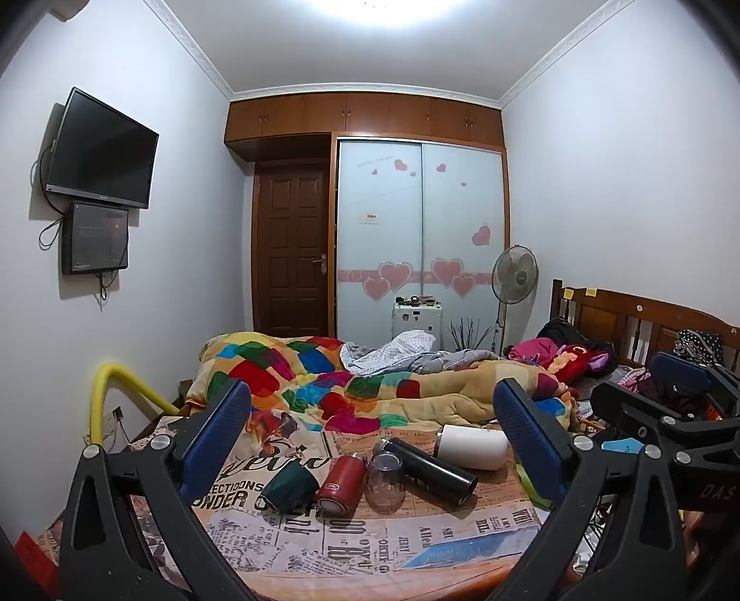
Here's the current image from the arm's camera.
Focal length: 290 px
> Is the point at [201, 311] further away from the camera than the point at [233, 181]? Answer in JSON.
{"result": false}
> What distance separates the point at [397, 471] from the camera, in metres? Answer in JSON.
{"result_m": 0.41}
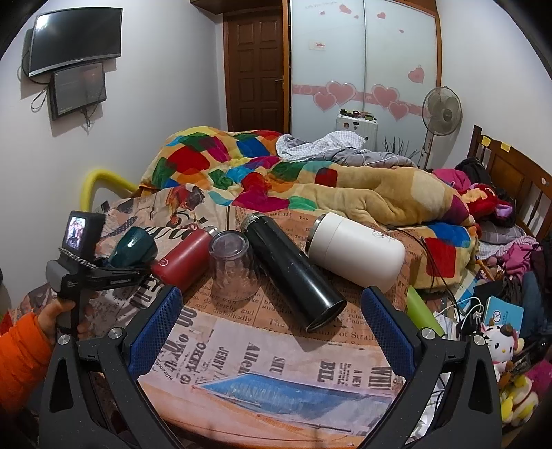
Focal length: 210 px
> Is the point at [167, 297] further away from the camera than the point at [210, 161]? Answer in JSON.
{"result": false}
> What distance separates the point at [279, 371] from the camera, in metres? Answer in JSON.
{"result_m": 0.21}
